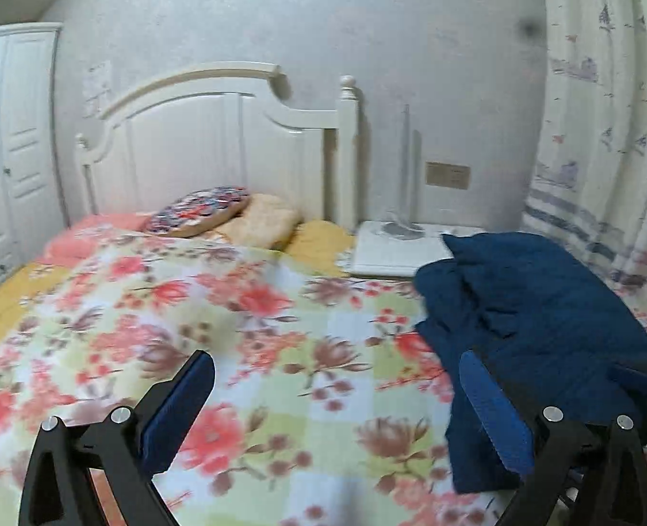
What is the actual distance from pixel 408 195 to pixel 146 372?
1.060 metres

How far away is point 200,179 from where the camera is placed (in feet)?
3.854

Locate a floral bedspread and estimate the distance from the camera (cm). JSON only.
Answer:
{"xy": [240, 337], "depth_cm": 34.3}

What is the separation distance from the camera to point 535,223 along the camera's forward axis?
761mm

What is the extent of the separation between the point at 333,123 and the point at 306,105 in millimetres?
150

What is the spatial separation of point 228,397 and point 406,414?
17.4cm

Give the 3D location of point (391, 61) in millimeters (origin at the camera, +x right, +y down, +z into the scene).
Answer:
(241, -748, 888)

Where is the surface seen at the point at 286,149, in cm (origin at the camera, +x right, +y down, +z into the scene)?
(-14.2, -42.8, 105.6)

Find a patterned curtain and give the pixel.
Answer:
[612,145]

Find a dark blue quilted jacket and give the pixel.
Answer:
[536,321]

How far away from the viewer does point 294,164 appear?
1080mm

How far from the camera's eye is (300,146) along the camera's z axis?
1041 millimetres

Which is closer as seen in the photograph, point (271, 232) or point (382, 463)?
point (382, 463)

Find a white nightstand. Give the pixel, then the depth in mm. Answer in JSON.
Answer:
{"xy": [402, 250], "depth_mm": 913}

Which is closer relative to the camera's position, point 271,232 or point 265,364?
point 265,364

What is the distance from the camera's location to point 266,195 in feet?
3.626

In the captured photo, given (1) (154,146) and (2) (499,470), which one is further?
(1) (154,146)

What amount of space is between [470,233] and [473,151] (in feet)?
1.061

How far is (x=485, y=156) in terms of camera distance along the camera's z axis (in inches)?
38.22

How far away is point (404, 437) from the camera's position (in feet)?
0.717

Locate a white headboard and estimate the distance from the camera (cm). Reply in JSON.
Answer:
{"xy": [210, 145], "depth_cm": 110.0}

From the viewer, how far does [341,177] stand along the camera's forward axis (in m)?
1.059
